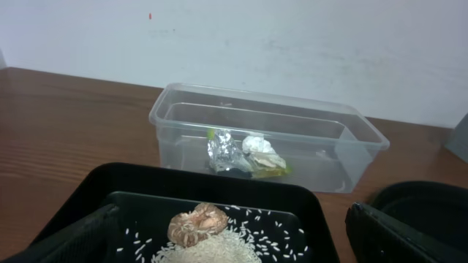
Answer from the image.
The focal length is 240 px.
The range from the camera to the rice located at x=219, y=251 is 244 mm.
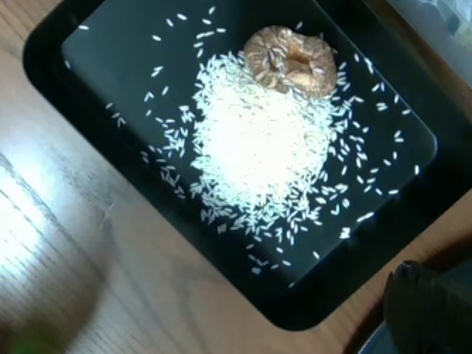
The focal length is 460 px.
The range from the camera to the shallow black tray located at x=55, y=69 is 321 mm.
